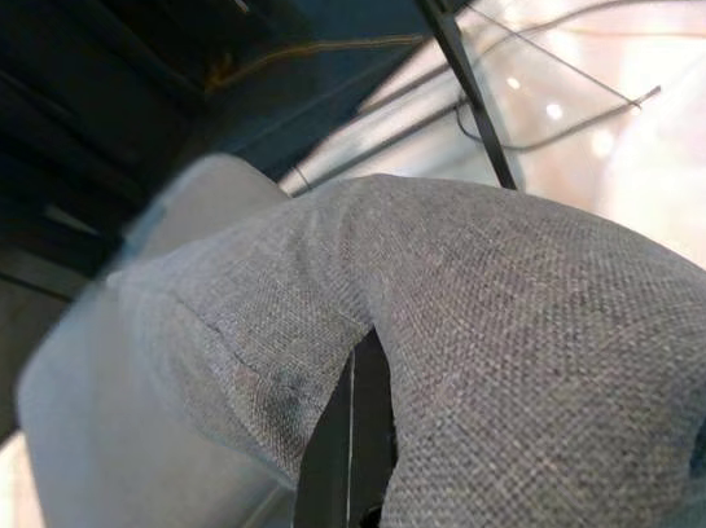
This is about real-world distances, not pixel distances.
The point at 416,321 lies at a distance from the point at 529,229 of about 0.9 in.
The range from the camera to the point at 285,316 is 4.6 in.
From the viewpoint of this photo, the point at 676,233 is 15.6 in away.
